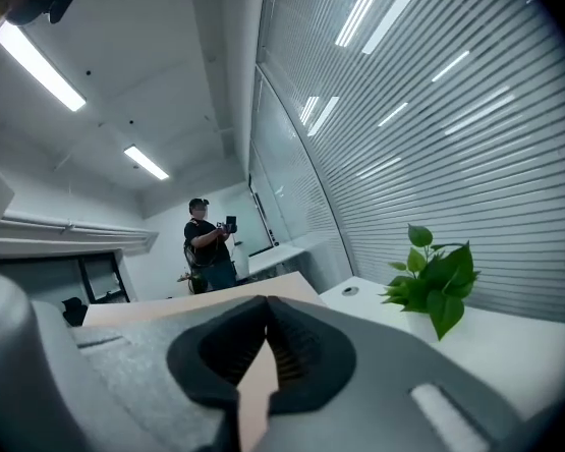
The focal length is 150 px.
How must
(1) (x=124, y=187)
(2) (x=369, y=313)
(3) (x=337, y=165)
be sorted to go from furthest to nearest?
1. (1) (x=124, y=187)
2. (3) (x=337, y=165)
3. (2) (x=369, y=313)

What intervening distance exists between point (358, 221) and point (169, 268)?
455.4 cm

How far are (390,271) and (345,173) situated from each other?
49.1 centimetres

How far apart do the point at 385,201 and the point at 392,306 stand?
14.70 inches

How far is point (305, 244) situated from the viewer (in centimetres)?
155.1

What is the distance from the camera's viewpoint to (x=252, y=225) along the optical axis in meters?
4.076

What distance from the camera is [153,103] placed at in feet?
4.817

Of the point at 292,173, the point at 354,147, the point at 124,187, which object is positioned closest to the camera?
the point at 354,147

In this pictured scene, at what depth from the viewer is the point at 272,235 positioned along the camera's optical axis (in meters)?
4.131

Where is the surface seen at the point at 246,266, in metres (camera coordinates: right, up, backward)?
(-0.931, -1.074, -3.931)

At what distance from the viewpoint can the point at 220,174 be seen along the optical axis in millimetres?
4080

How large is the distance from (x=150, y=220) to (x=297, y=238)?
431.6 centimetres

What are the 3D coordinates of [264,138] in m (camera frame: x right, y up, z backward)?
(-0.189, 0.963, -1.546)

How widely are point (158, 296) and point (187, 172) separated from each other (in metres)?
3.699

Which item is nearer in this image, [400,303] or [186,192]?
[400,303]

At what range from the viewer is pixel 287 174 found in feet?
4.358

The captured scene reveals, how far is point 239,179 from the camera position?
418.5cm

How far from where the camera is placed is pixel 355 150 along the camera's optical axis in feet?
1.876

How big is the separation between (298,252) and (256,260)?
70.0cm

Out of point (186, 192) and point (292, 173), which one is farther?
point (186, 192)

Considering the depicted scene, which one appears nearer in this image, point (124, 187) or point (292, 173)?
point (292, 173)

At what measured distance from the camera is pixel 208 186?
12.980ft

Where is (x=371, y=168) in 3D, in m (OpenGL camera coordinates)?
(0.349, 0.221, -0.543)
